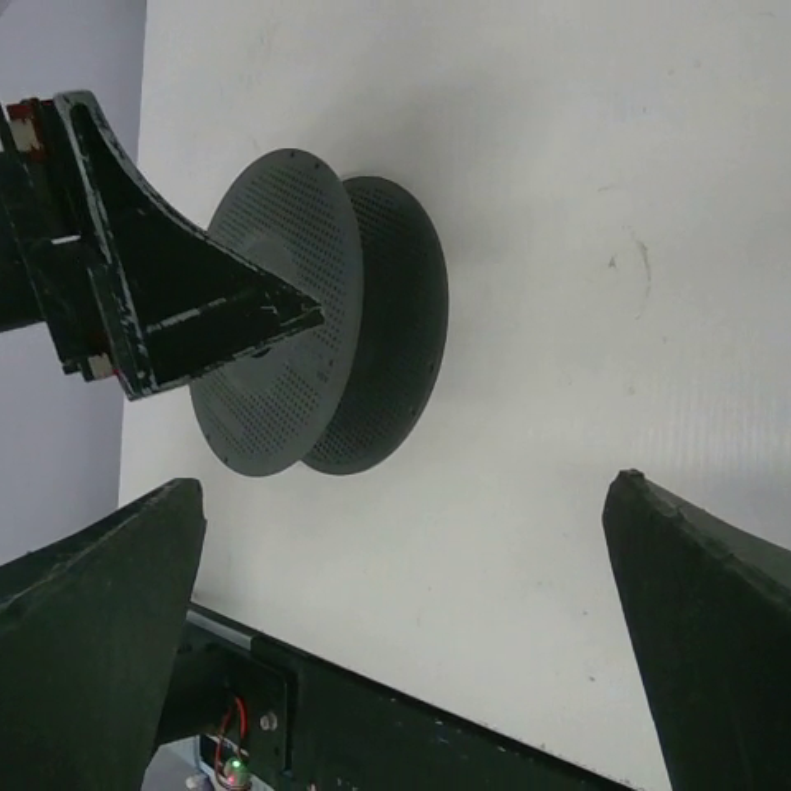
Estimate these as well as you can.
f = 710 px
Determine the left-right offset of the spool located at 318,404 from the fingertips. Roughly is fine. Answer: 0.04 m to the left
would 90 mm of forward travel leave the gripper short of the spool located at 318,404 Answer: yes
